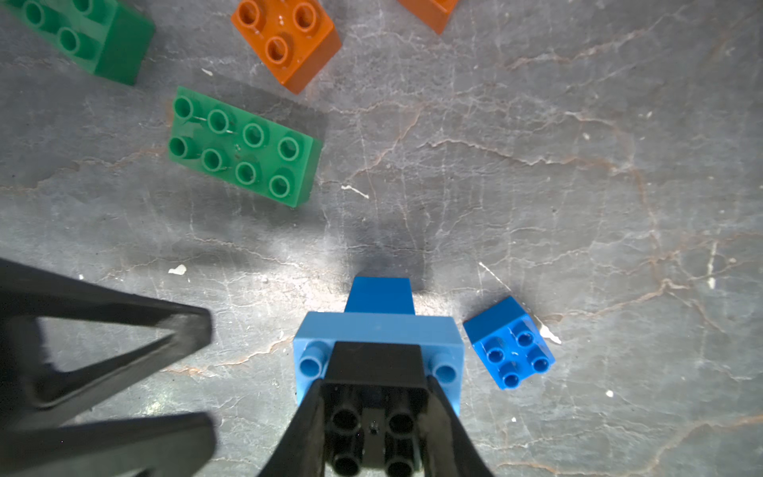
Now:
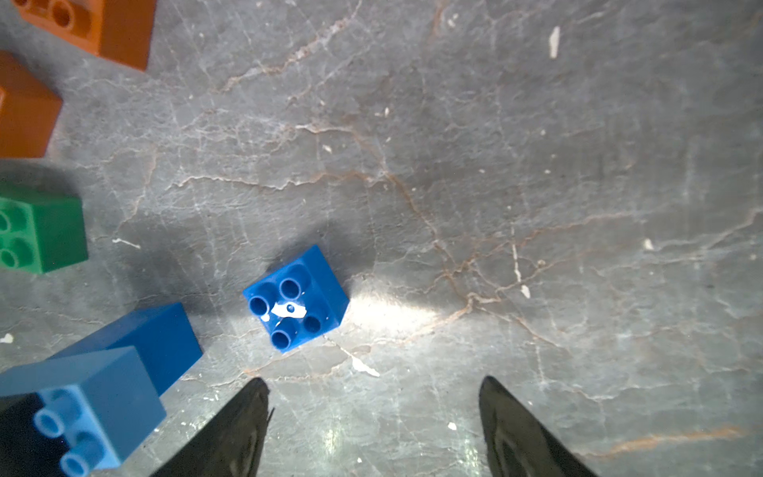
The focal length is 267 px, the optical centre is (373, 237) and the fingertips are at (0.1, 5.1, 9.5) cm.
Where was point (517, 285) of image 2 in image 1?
[706, 277]
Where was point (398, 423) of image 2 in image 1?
[563, 387]
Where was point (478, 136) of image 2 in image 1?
[717, 149]
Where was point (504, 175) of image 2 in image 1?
[727, 184]
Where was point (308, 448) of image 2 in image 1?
[468, 405]
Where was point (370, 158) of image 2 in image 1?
[621, 151]
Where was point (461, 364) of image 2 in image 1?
[636, 339]
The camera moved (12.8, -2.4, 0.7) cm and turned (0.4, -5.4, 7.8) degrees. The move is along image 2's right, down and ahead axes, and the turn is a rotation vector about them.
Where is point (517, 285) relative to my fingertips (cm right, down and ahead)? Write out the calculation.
Same point in image 1: (706, 277)
Lens distortion: small
With the camera's turn undone = (706, 277) rotated by (-0.4, 5.4, -7.8) degrees = (782, 231)
Shift in x = 782 − 517 = 265 px
Pixels from centre = 782 − 373 = 409 px
Depth = (focal length × move right − pixels from centre × move ahead) / shift = (267 × 12.8 − 409 × 0.7) / 265 = (3417.6 − 286.3) / 265 = 3131.3 / 265 = 11.8 cm
Right of the camera = (x − centre x) × depth / focal length = (517 − 373) × 11.8 / 267 = 6.4 cm
Down from the camera = (y − centre y) × depth / focal length = (285 − 237) × 11.8 / 267 = 2.1 cm
Offset = (right, down, depth) − fingertips = (6.4, 2.1, 11.8) − (0.1, 5.1, 9.5) = (6.3, -3.0, 2.3) cm
If I closed now, would that point be between the fingertips? no
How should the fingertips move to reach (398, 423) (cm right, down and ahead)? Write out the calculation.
Same point in image 1: (563, 387)
Lens distortion: small
With the camera's turn undone = (563, 387) rotated by (-0.4, 5.4, -7.8) degrees = (626, 370)
Shift in x = 626 − 398 = 228 px
Pixels from centre = 626 − 373 = 253 px
Depth = (focal length × move right − pixels from centre × move ahead) / shift = (267 × 12.8 − 253 × 0.7) / 228 = (3417.6 − 177.1) / 228 = 3240.5 / 228 = 14.2 cm
Right of the camera ≈ 1.3 cm
Down from the camera ≈ 9.2 cm
Offset = (right, down, depth) − fingertips = (1.3, 9.2, 14.2) − (0.1, 5.1, 9.5) = (1.2, 4.1, 4.7) cm
If I closed now, would that point be between the fingertips? no
